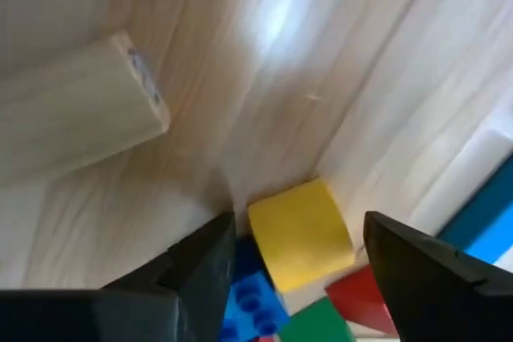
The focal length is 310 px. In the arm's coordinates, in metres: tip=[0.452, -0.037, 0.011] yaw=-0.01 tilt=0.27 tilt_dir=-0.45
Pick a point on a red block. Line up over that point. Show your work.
Red block: pixel (362, 296)
Where the gripper would land: (303, 224)
Offset right in the picture ≈ 0.029 m
Offset up in the picture ≈ -0.045 m
Picture right, in the arm's axes = (cos(yaw), sin(yaw)) = (cos(-0.01), sin(-0.01)) = (1.000, -0.010)
Picture up, in the arm's axes = (-sin(yaw), cos(yaw)) = (0.010, 1.000)
Move = offset right * picture right + offset up * picture up = 0.029 * (1.000, -0.010) + (-0.045) * (0.010, 1.000) = (0.029, -0.045) m
Goal = tip + move = (0.452, -0.037) + (0.029, -0.045) = (0.481, -0.082) m
Length of the move = sqrt(0.029^2 + (-0.045)^2) = 0.054 m
Lined up before moving (within 0.02 m)? 0.054 >= 0.02, so no
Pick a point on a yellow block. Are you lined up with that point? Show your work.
Yellow block: pixel (298, 234)
Where the gripper would land: (303, 224)
Offset right in the picture ≈ -0.005 m
Offset up in the picture ≈ 0.003 m
Picture right, in the arm's axes = (cos(yaw), sin(yaw)) = (cos(-0.01), sin(-0.01)) = (1.000, -0.010)
Picture up, in the arm's axes = (-sin(yaw), cos(yaw)) = (0.010, 1.000)
Move = offset right * picture right + offset up * picture up = -0.005 * (1.000, -0.010) + 0.003 * (0.010, 1.000) = (-0.005, 0.003) m
Goal = tip + move = (0.452, -0.037) + (-0.005, 0.003) = (0.447, -0.034) m
Length of the move = sqrt((-0.005)^2 + 0.003^2) = 0.006 m
Lined up (within 0.02 m)? 0.006 < 0.02, so yes
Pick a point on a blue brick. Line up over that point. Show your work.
Blue brick: pixel (253, 296)
Where the gripper would land: (303, 224)
Offset right in the picture ≈ -0.021 m
Offset up in the picture ≈ -0.021 m
Picture right, in the arm's axes = (cos(yaw), sin(yaw)) = (cos(-0.01), sin(-0.01)) = (1.000, -0.010)
Picture up, in the arm's axes = (-sin(yaw), cos(yaw)) = (0.010, 1.000)
Move = offset right * picture right + offset up * picture up = -0.021 * (1.000, -0.010) + (-0.021) * (0.010, 1.000) = (-0.021, -0.021) m
Goal = tip + move = (0.452, -0.037) + (-0.021, -0.021) = (0.431, -0.058) m
Length of the move = sqrt((-0.021)^2 + (-0.021)^2) = 0.030 m
Lined up before moving (within 0.02 m)? 0.030 >= 0.02, so no
